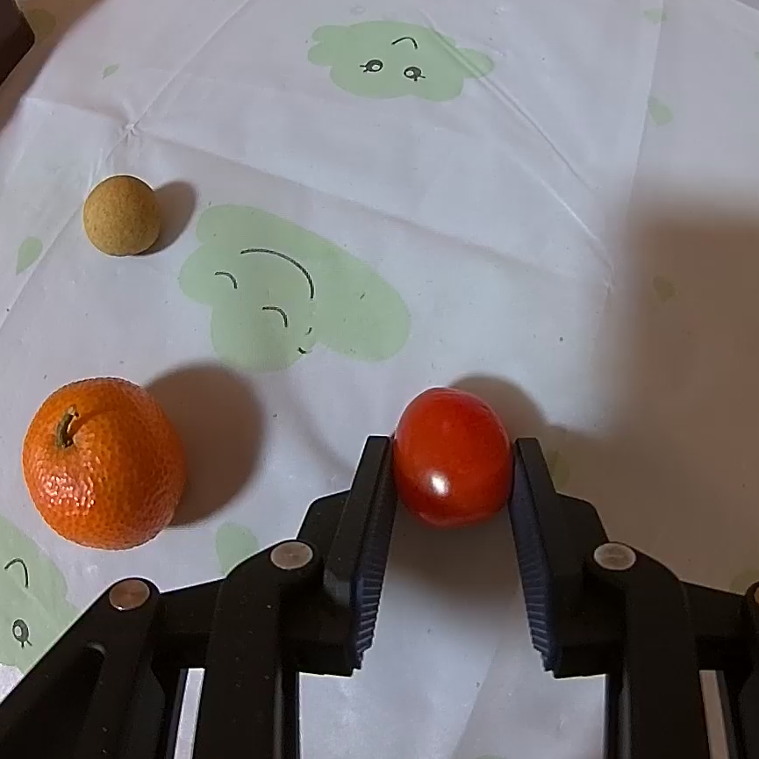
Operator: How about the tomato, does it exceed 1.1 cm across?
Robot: yes
